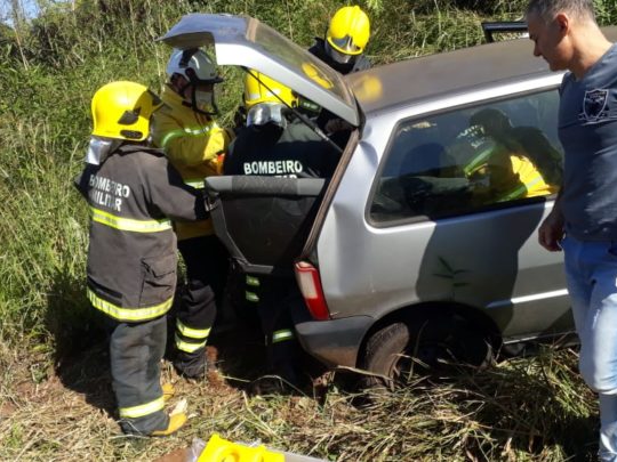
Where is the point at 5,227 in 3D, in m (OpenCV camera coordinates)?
(-2.15, -0.02, 4.95)

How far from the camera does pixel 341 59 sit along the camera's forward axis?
17.1ft

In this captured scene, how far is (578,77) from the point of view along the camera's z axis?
227 centimetres

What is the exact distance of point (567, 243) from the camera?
8.32 ft

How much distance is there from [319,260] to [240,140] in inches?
29.9

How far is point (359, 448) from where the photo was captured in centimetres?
302

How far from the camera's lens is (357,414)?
10.7 feet

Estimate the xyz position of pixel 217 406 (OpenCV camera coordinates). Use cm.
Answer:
(-48, 93, 370)

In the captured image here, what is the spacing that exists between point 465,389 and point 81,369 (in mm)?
2366

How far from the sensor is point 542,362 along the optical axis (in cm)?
304

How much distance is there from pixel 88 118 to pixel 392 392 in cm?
416

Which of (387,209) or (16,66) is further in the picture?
(16,66)

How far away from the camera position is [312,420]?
11.0ft

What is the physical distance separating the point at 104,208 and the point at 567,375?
2.25m

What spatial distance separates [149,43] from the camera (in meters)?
7.75

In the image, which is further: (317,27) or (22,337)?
(317,27)

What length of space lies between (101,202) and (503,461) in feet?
7.03

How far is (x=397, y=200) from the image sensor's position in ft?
9.72

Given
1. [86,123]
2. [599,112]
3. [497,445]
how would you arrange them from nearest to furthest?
[599,112], [497,445], [86,123]

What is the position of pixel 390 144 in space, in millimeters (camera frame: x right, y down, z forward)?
(344, -366, 2919)

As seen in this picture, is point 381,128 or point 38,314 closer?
point 381,128

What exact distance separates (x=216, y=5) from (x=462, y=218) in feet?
22.6

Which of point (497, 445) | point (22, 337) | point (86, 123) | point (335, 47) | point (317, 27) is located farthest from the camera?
point (317, 27)
